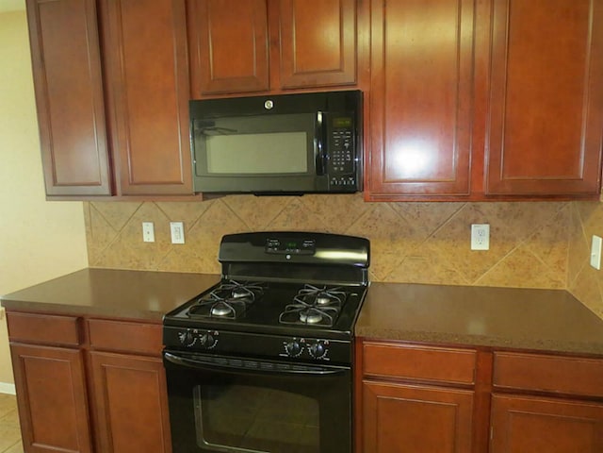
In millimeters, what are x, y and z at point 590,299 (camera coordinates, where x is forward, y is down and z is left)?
(1626, 288, -1141)

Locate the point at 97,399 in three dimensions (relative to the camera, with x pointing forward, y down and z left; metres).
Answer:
(1.87, 0.78, 0.93)

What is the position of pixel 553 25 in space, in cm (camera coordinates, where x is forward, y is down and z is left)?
(148, -72, -91)

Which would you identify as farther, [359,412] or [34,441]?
[34,441]

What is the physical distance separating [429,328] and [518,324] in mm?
331

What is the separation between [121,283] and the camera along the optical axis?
2.14 meters

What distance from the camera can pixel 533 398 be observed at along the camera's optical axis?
4.60ft

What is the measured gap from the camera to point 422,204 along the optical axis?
1.98 meters

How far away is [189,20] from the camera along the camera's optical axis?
181 cm

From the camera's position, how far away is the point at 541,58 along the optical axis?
1.51 meters

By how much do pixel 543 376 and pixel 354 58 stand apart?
1353mm

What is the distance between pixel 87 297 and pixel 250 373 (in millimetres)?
906

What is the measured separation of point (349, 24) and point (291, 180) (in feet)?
2.18

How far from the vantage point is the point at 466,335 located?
1.43 metres

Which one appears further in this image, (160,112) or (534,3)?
(160,112)

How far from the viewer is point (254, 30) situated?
5.69ft

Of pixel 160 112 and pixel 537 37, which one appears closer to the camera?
pixel 537 37

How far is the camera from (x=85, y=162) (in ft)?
6.65

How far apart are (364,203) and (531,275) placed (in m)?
0.83

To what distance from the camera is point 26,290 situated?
2.03 metres

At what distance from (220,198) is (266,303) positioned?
691 mm
